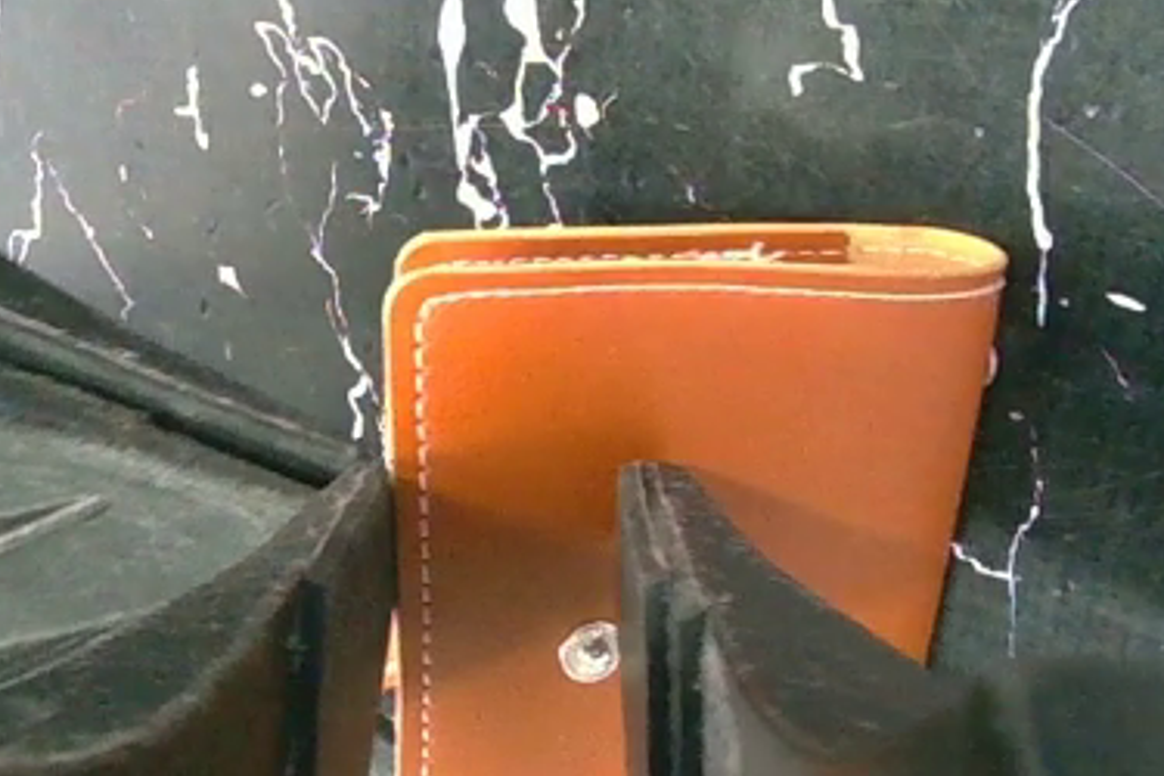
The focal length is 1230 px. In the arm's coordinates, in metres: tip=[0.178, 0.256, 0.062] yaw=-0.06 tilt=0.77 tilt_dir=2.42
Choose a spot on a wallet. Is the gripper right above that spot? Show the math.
Wallet: pixel (802, 364)
Spot straight below the gripper: (507, 484)
Gap right in the image ≈ 0.027 m
Gap up in the image ≈ 0.016 m
Image right, in the arm's axes = (cos(yaw), sin(yaw)) = (cos(-0.06), sin(-0.06)) = (0.998, -0.060)
Image up, in the arm's axes = (-sin(yaw), cos(yaw)) = (0.060, 0.998)
Move = gap right × image right + gap up × image up = 0.027 × (0.998, -0.060) + 0.016 × (0.060, 0.998) = (0.028, 0.014) m
Target = tip + move = (0.178, 0.256) + (0.028, 0.014) = (0.206, 0.270) m
Length of the move = √(0.028² + 0.014²) = 0.031 m
Lined up (within 0.02 m)? 0.031 ≥ 0.02, so no
